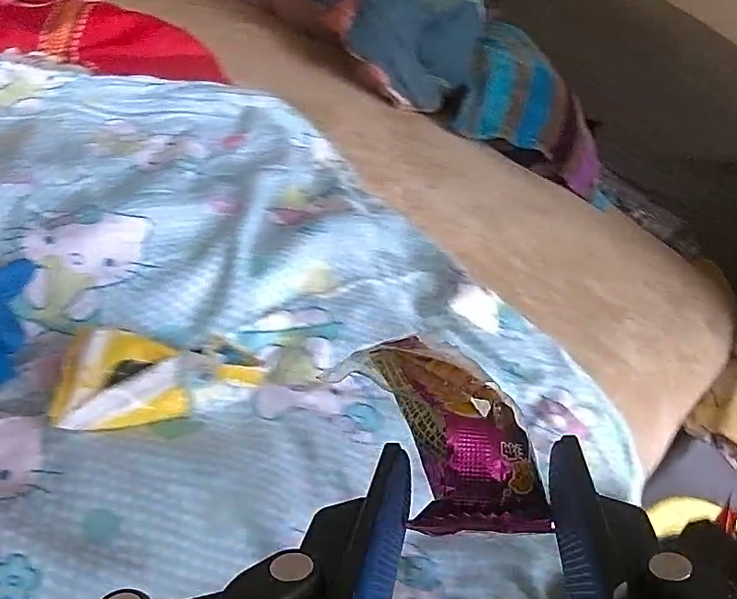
Prompt: Could you check which is nearer to the camera, the spot at pixel (613, 555) or the spot at pixel (339, 479)?
Response: The spot at pixel (613, 555).

Prompt: What's the distance from my viewpoint to the spot at pixel (411, 178)? A rough figure will do.
Response: 0.79 meters.

Prompt: Depth estimate for the spot at pixel (601, 209), please. A rough figure will do.
Response: 1.19 meters.

Prompt: Checking: how far is the spot at pixel (676, 79) from my camera right now? A rough figure will do.
Response: 1.41 meters.

Prompt: At what distance from the camera does the spot at pixel (253, 214) appear? A rough figure will do.
Response: 0.44 meters.

Prompt: Does the gap between the lens and the spot at pixel (241, 469) exceed 0.1 meters?
Response: Yes.

